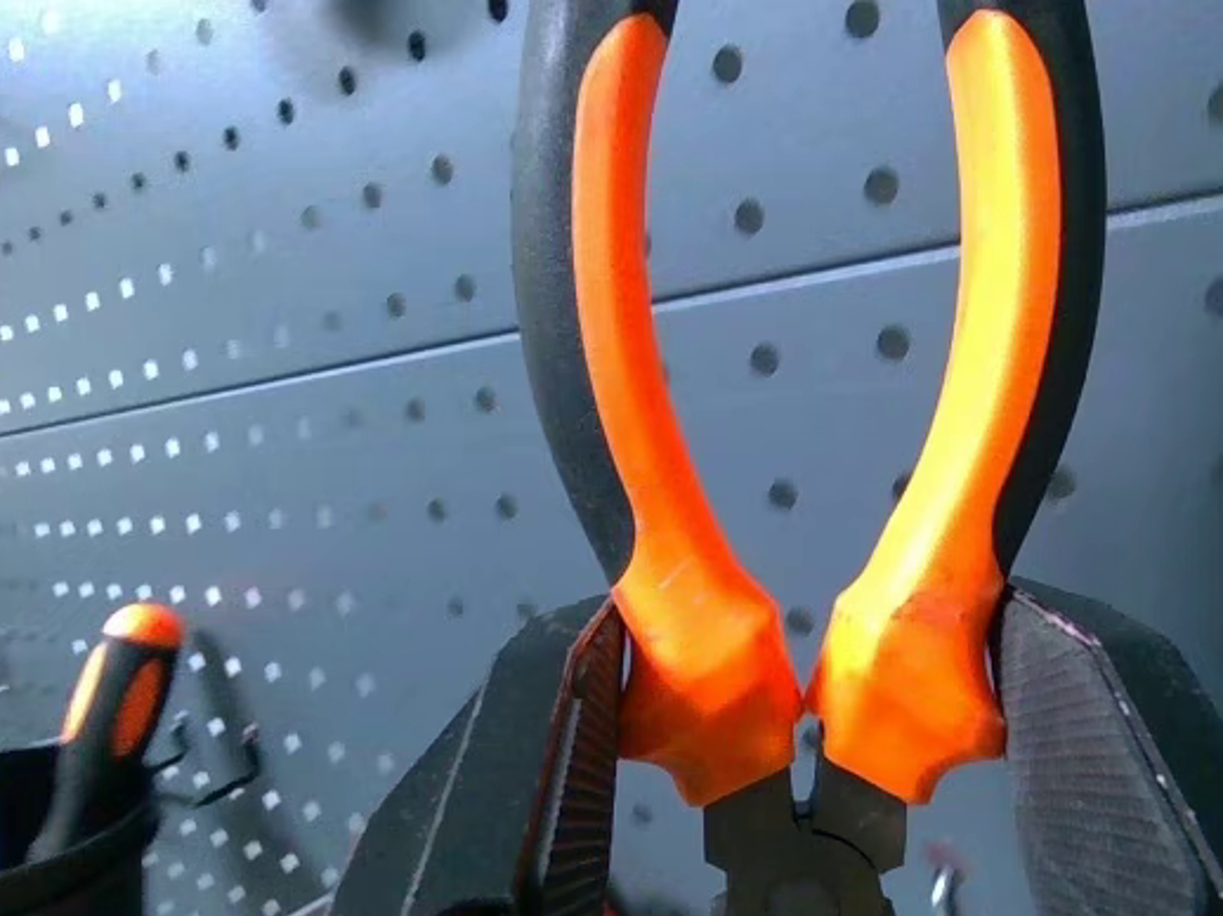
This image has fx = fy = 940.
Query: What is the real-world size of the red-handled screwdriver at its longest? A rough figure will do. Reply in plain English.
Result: I'd say 70 millimetres.
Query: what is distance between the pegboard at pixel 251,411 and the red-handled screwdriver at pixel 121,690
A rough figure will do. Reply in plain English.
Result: Somewhere around 92 millimetres.
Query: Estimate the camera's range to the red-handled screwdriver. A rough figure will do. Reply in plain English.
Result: Roughly 275 millimetres.
